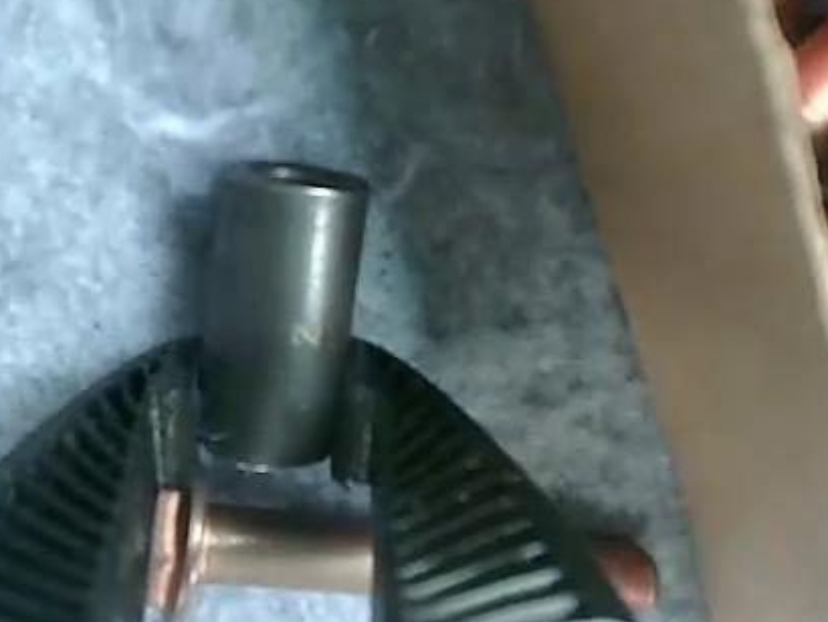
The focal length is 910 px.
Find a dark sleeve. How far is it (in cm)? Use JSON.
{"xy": [285, 275], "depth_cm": 10.2}
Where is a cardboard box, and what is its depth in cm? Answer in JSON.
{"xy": [631, 116], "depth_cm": 9.7}
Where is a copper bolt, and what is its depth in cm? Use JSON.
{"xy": [289, 544], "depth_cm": 11.9}
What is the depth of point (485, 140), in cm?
11.7
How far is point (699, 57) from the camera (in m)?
0.078
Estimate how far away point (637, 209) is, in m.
0.104
